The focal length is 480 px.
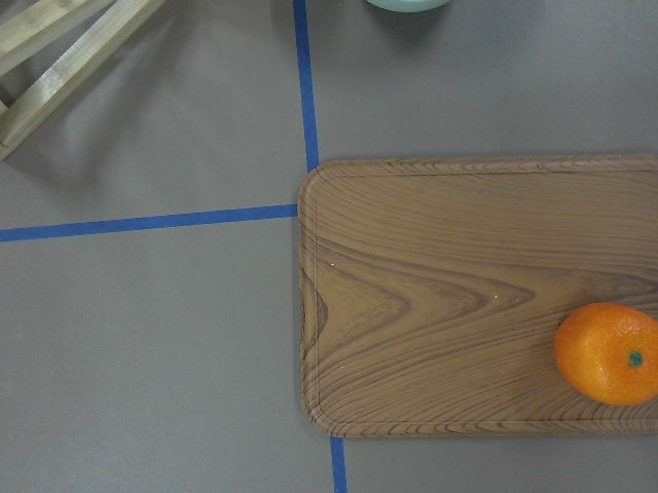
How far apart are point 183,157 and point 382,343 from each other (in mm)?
220

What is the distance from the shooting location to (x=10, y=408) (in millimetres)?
389

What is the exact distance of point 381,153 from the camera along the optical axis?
387 millimetres

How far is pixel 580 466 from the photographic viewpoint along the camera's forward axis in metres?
0.375

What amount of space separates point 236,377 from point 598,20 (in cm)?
41.2

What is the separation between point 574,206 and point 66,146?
41.2 cm

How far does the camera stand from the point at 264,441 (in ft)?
1.254

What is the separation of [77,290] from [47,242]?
0.152ft

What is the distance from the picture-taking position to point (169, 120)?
0.392 m

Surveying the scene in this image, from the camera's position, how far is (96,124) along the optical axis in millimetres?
394

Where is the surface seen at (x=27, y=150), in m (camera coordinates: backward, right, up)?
(-0.395, -0.250, 0.082)

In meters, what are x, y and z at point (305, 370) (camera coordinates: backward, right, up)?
(-0.377, -0.019, -0.095)

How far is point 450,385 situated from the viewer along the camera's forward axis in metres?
0.372

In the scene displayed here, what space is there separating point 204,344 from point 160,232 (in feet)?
0.320

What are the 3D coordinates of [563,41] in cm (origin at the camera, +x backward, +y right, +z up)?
(-38.6, 19.0, 16.8)

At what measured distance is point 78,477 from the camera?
0.386 metres

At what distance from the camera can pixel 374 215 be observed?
376 mm

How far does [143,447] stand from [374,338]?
0.206 meters
